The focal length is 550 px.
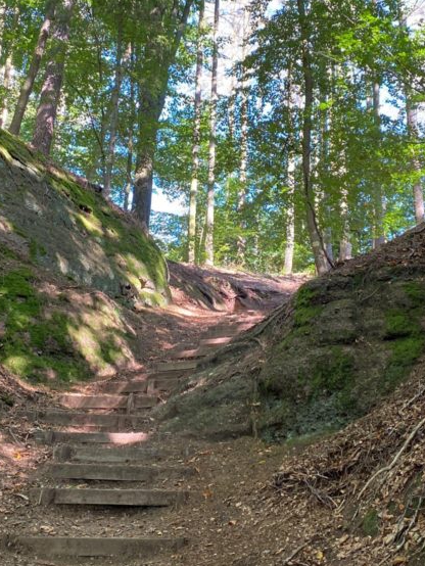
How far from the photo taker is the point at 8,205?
34.8ft

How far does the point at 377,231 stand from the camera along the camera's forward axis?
53.9 ft

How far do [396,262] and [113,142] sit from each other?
9926 mm

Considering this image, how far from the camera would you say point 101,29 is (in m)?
16.2

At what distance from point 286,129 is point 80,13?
9.25 metres

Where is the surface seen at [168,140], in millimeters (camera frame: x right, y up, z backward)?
(-1575, 5095, -19068)

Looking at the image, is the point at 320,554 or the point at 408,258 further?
the point at 408,258

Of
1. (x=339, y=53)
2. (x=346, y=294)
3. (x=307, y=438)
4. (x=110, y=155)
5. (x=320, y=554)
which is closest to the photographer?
(x=320, y=554)

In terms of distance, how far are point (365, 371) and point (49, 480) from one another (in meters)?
3.42

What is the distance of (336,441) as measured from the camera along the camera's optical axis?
498 centimetres

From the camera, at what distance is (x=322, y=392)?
577 cm

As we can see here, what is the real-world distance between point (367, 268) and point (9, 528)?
4.69 meters

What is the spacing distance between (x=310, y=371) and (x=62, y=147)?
2494 centimetres

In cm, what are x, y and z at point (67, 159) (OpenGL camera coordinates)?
(-734, 631, -2742)

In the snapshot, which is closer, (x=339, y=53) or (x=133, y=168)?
(x=339, y=53)

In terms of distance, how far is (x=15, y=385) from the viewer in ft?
26.0

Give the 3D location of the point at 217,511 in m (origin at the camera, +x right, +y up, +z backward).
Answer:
(0.04, -2.05, -5.22)

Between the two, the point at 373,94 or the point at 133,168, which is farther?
the point at 133,168

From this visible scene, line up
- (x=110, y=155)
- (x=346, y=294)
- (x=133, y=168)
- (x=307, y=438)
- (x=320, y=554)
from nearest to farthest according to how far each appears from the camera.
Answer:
(x=320, y=554) < (x=307, y=438) < (x=346, y=294) < (x=110, y=155) < (x=133, y=168)

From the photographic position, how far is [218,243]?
31.0 meters

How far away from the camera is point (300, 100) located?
460 inches

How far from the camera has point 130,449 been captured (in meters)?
6.62

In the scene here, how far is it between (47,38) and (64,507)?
11.8 metres
